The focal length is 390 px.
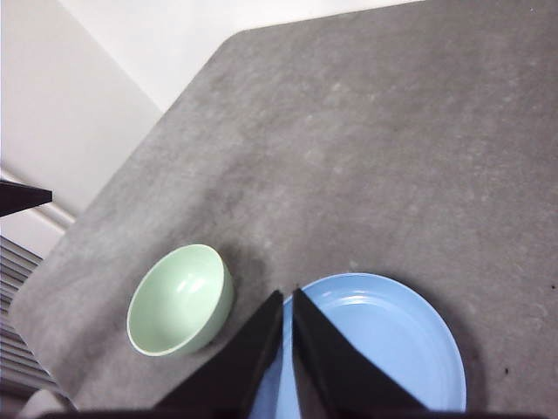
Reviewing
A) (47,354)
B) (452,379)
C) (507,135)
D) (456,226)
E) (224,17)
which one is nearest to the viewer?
(452,379)

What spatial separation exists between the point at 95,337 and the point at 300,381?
560 mm

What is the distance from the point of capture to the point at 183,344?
409 mm

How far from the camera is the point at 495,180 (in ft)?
1.346

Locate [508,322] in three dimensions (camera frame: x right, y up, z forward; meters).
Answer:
(0.186, -0.095, 0.330)

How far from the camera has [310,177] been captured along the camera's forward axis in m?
0.548

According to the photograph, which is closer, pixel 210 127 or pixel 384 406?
pixel 384 406

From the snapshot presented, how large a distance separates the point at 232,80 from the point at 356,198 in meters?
0.485

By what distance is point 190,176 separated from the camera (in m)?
0.699

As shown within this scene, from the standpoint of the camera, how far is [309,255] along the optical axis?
469 millimetres

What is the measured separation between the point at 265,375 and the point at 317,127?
1.806 ft

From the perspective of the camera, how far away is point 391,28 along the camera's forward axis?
2.186 ft

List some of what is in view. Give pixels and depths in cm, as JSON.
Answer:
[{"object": "blue plate", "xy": [384, 341], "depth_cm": 36.5}, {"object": "green bowl", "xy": [179, 301], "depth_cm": 50.9}]

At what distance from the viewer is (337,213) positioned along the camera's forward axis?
0.486 metres

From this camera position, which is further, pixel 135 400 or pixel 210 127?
pixel 210 127

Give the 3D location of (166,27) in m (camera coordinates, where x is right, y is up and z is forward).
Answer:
(-0.317, 0.479, 1.047)

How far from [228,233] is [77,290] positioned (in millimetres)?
300

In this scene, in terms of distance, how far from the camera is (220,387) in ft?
0.235
